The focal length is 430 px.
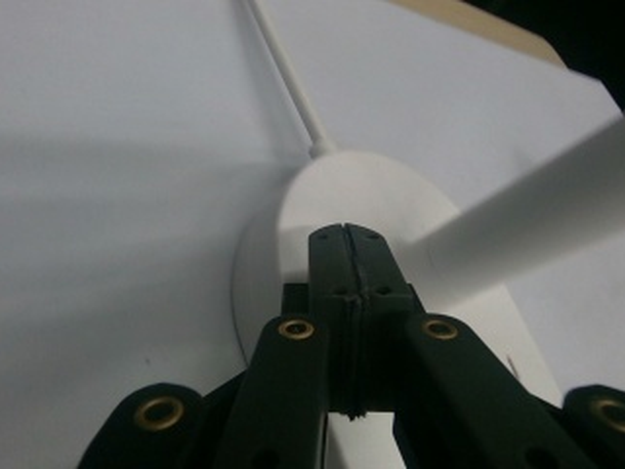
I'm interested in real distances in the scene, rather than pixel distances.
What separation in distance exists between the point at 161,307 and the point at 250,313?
2.5 centimetres

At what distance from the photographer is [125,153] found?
13.3cm

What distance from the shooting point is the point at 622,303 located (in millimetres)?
296

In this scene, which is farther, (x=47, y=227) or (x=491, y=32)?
(x=491, y=32)

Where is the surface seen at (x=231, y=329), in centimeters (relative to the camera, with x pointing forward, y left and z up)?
(12.6, 2.4, -2.8)

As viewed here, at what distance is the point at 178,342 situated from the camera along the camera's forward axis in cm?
11.6

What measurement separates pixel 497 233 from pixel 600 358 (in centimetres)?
20.1

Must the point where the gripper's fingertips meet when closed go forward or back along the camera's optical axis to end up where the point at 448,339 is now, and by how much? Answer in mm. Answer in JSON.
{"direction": "back", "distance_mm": 46}

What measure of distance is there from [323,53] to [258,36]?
40 millimetres

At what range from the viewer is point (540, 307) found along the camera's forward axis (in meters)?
0.234

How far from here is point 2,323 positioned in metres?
0.096

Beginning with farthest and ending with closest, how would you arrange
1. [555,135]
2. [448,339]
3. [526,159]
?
[555,135] → [526,159] → [448,339]

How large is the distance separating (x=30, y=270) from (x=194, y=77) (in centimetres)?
9.6

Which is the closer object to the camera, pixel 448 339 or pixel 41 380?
pixel 448 339

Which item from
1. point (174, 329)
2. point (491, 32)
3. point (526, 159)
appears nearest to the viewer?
point (174, 329)

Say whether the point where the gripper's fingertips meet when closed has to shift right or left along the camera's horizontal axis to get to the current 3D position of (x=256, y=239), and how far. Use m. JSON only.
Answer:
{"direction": "left", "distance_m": 0.023}

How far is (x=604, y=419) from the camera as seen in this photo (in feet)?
0.180

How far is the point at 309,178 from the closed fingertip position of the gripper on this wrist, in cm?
3.0

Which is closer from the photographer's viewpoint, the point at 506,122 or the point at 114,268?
the point at 114,268

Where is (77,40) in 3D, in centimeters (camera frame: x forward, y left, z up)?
(14.2, 8.0, 6.6)

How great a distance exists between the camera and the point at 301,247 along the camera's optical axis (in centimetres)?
11.4

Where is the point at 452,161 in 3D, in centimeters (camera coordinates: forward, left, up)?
(25.1, -8.2, 4.3)

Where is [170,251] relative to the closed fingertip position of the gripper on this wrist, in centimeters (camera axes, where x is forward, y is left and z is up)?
(1.3, 5.0, 0.3)

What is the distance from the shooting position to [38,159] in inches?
4.59

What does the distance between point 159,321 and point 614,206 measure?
0.111m

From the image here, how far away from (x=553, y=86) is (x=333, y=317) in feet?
1.549

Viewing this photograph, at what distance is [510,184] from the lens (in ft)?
0.337
